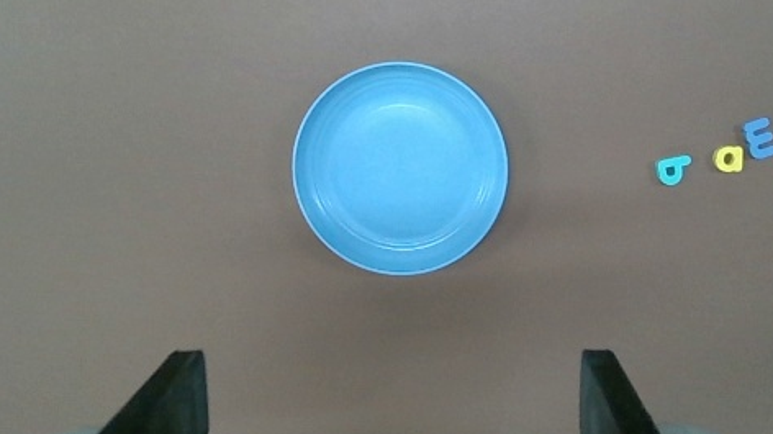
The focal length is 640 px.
<question>How long is a straight line from the fingertips to the blue plate at pixel column 400, row 167?</question>
<answer>about 43.5 centimetres</answer>
